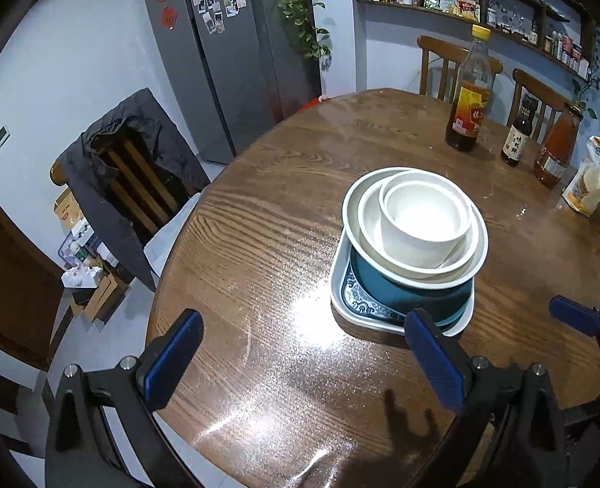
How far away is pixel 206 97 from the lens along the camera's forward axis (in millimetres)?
1201

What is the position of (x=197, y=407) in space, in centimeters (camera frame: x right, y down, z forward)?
(-10.3, 16.2, 18.4)

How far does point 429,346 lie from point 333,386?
0.140 meters

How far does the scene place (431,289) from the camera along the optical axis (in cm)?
15.9

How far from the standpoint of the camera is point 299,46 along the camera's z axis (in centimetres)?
97.7

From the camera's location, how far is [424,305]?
17.9cm

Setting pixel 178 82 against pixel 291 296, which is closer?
pixel 291 296

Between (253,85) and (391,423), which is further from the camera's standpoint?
(253,85)

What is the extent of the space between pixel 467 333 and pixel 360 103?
0.520 metres

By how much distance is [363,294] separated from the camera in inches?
8.75

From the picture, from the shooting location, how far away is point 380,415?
0.165 m

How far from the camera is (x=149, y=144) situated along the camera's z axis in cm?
67.6

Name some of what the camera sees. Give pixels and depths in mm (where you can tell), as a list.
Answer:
- round wooden table (266,237): 294 mm
- wide white bowl (354,205): 216 mm
- dark jacket (89,175)
- dark teal bowl (388,287)

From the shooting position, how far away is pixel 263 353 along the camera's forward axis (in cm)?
21.4

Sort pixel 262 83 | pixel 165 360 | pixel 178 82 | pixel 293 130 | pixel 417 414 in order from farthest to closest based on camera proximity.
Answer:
pixel 178 82 > pixel 262 83 > pixel 293 130 > pixel 417 414 > pixel 165 360

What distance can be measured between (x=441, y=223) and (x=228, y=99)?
134.9cm

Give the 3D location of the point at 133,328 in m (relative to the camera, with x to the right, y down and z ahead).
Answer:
(-0.918, 0.463, 1.040)

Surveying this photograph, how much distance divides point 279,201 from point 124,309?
134.9cm
